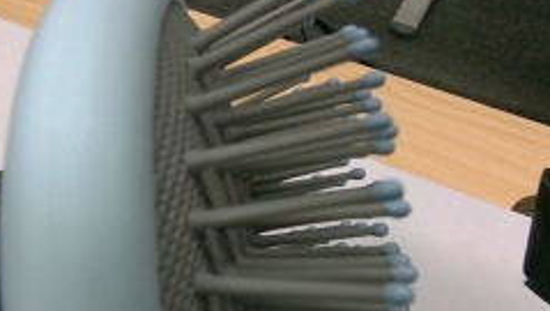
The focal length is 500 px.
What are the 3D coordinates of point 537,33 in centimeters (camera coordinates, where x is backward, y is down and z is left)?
(-138.1, -32.5, -69.5)

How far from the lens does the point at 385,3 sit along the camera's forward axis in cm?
143.8

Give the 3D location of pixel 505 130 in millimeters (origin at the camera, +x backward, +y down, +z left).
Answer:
(-362, -18, -160)

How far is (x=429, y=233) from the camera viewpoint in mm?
287

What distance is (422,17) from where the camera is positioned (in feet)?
4.423

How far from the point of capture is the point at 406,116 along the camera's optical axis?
0.367 meters

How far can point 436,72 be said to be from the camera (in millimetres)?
1285

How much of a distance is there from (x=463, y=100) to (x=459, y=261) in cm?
14.5

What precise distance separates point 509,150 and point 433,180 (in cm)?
6.1

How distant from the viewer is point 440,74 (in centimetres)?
128.2

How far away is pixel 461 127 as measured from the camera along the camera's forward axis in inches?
14.29

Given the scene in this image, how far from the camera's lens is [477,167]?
0.343 meters

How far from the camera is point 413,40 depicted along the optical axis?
135.3cm

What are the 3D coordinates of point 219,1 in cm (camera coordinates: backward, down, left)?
(-144.5, -44.9, 16.3)
